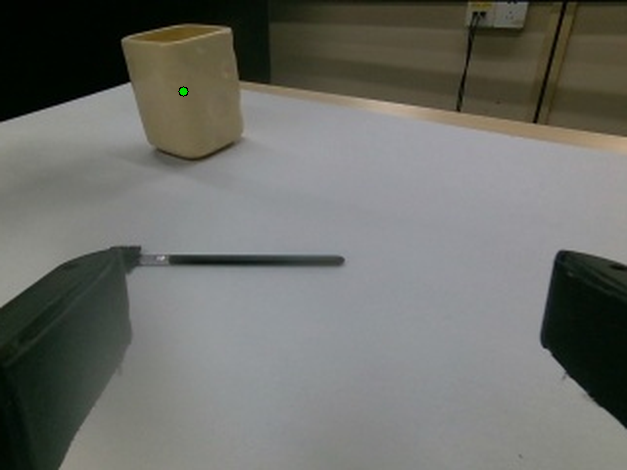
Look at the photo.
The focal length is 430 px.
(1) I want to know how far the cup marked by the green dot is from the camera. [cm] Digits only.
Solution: 37.6
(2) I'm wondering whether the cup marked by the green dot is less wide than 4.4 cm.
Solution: No.
